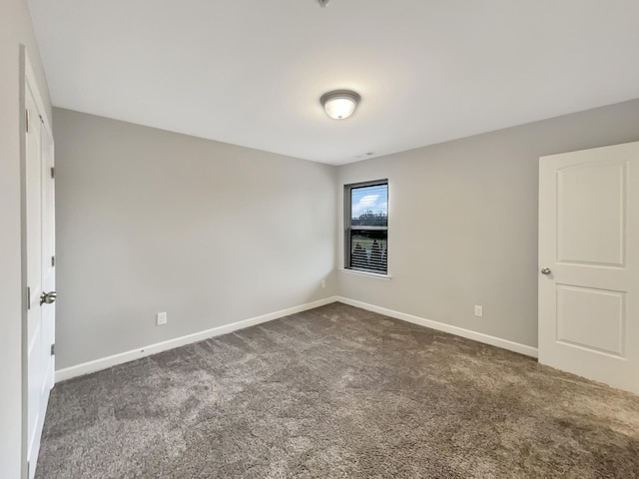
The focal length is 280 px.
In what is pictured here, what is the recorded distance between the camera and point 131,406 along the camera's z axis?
2.08 meters

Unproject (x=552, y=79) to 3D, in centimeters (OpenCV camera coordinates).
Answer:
(167, -115, 203)

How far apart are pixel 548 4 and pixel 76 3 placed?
228 cm

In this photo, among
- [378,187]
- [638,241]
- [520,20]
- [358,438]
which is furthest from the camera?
[378,187]

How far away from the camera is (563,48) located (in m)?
1.69

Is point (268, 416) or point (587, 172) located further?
point (587, 172)

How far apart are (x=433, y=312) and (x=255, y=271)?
2387mm

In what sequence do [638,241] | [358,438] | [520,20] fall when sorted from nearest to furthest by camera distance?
[520,20] → [358,438] → [638,241]

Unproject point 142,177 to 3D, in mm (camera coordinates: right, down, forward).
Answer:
(-1782, -627, 2840)

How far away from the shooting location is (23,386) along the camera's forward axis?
122 cm

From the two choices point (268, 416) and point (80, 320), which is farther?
point (80, 320)

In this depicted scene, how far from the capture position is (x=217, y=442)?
1.74 metres

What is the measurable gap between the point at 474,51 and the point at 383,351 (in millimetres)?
2657

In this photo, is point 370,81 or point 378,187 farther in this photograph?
point 378,187

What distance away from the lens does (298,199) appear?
4.25 m

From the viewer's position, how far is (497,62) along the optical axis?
1822mm

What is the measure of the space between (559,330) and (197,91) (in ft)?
12.3

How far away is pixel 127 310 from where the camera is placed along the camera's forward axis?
109 inches

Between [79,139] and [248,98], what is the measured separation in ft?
5.22

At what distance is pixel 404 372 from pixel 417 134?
2.50 m

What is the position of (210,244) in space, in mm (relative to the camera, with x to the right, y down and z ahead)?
(-1295, 65, 3346)

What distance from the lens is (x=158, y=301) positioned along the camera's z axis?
9.73 feet

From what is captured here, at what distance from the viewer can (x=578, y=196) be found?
2.47 m
